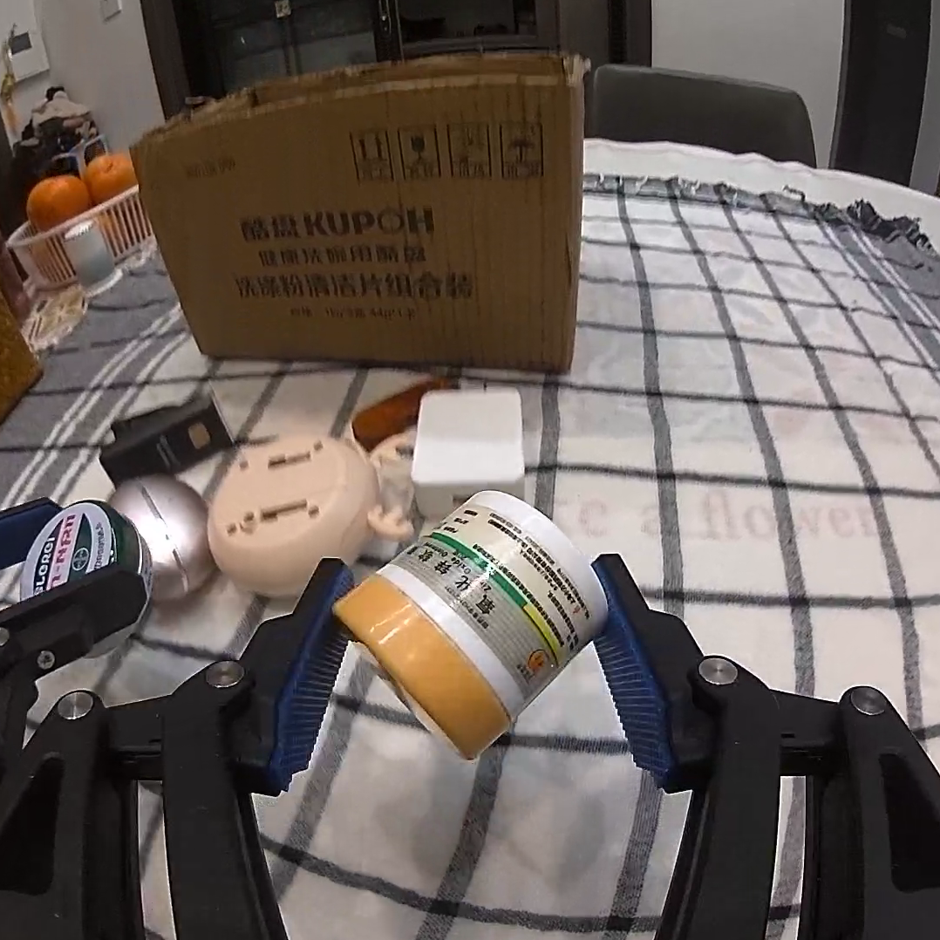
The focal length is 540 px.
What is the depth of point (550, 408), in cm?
26.0
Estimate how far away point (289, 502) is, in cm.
18.5
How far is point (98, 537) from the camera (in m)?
0.13
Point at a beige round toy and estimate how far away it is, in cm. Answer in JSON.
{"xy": [296, 500], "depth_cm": 18.5}
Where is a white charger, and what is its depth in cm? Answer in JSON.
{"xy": [466, 430], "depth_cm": 22.2}
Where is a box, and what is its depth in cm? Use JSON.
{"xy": [389, 209], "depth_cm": 22.3}
